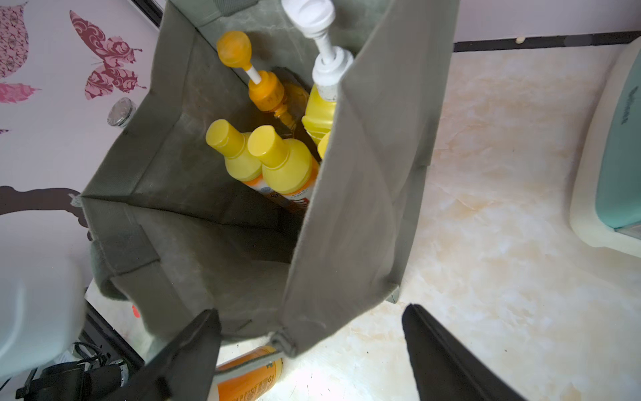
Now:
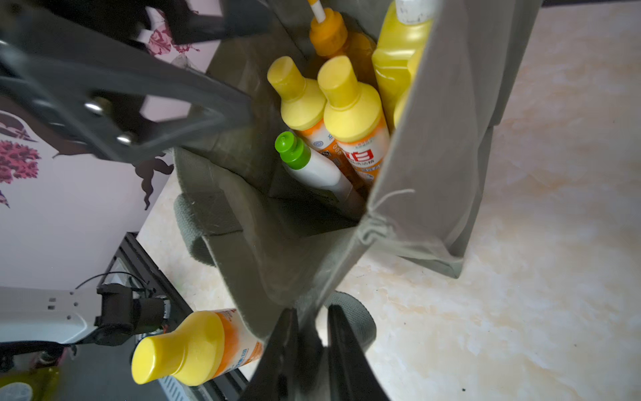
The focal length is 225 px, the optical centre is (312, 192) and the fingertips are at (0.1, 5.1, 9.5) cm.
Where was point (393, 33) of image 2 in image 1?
[316, 106]
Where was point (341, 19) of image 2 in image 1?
[276, 80]
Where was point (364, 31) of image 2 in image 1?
[303, 85]
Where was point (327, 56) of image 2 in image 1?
[266, 111]
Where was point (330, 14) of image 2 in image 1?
[265, 77]
